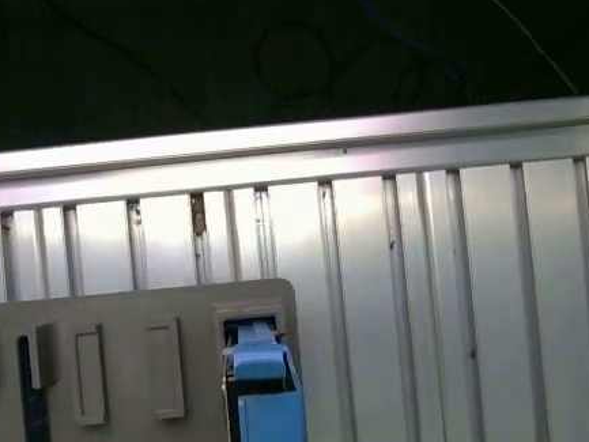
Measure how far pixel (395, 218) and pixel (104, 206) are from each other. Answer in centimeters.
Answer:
Approx. 18.2 centimeters.
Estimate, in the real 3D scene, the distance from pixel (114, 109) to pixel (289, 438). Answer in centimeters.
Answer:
Approx. 111.0 centimeters.
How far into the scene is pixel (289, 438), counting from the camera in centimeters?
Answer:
Approx. 17.0 centimeters.
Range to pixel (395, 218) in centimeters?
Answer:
Approx. 34.8 centimeters.
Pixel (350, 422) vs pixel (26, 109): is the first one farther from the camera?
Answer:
Nope.
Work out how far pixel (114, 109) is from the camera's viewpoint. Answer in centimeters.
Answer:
Approx. 116.2 centimeters.
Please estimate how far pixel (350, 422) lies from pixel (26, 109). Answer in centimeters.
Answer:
Approx. 109.0 centimeters.
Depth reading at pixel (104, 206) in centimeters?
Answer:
Approx. 32.9 centimeters.
